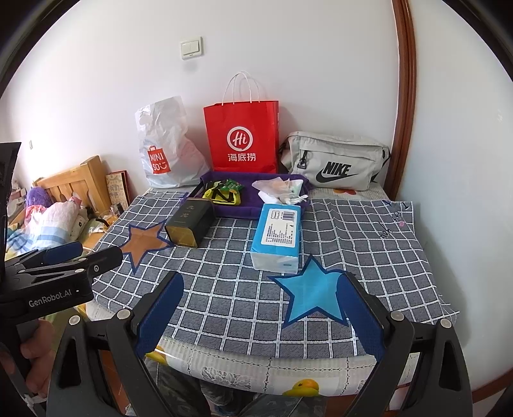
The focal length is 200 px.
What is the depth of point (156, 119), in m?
0.496
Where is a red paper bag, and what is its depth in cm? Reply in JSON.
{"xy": [241, 129], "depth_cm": 58.0}
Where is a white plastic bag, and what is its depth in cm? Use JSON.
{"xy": [172, 159], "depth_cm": 57.9}
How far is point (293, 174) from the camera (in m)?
0.646
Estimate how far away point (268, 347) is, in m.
0.258
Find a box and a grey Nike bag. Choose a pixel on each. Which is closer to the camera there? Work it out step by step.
Box: pixel (275, 246), depth ~ 36.1 cm
Grey Nike bag: pixel (348, 162), depth ~ 57.9 cm
Comparison: 36.1 < 57.9
Answer: box
